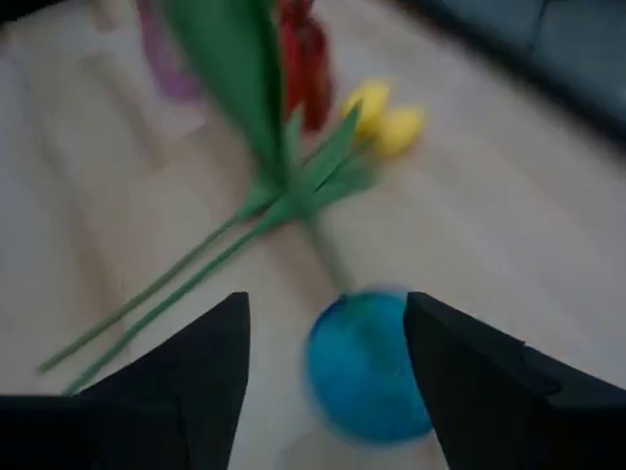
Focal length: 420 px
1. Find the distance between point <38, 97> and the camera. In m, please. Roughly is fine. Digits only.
0.41
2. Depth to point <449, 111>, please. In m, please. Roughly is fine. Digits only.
0.38
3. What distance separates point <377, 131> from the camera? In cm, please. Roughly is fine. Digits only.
35
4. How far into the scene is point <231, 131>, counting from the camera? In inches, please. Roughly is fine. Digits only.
15
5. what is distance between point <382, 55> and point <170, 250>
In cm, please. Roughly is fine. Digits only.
28
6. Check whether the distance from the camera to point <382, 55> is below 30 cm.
No.
